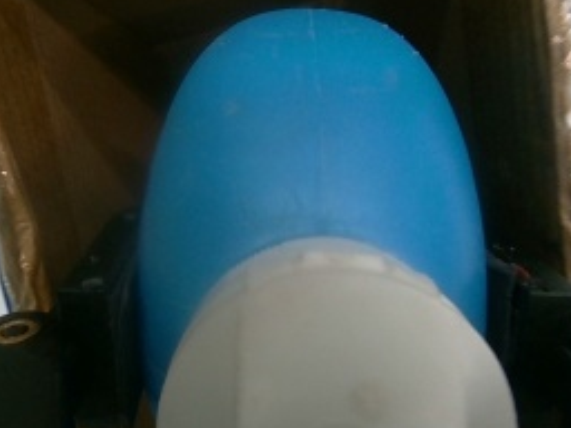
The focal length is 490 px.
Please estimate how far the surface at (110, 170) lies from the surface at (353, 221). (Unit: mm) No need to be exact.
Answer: ~84 mm
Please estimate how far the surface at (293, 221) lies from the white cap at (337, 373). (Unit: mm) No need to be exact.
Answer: ~21 mm
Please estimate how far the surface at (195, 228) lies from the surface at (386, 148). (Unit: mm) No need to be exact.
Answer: ~29 mm
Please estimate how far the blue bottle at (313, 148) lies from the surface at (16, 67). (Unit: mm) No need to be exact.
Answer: ~66 mm
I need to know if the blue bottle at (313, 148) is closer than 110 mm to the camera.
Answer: Yes.
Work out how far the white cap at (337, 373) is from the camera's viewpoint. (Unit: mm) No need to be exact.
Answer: 51 mm or so.
